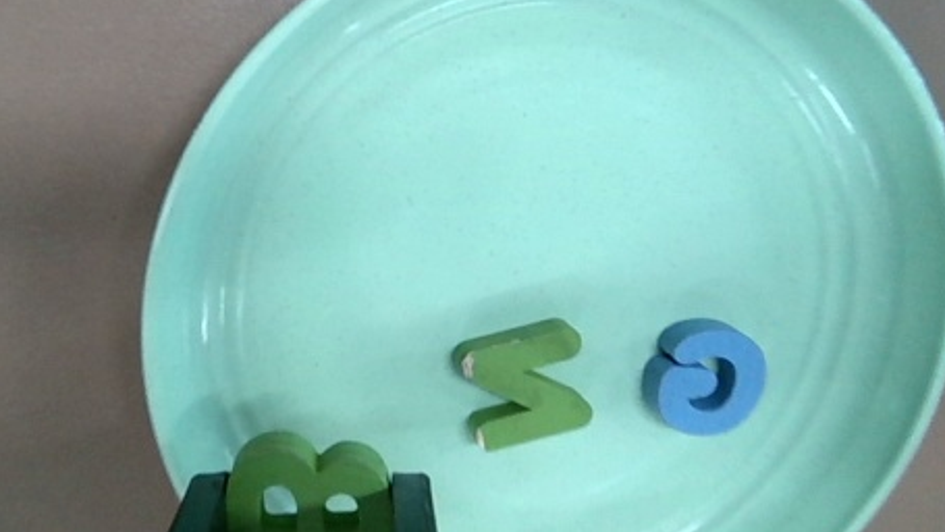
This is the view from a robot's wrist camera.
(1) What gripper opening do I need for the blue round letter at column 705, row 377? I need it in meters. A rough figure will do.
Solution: About 0.03 m across.
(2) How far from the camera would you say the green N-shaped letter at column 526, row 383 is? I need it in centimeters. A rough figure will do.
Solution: That's 21 cm.
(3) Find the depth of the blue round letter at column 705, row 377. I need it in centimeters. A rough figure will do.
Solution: Around 21 cm.
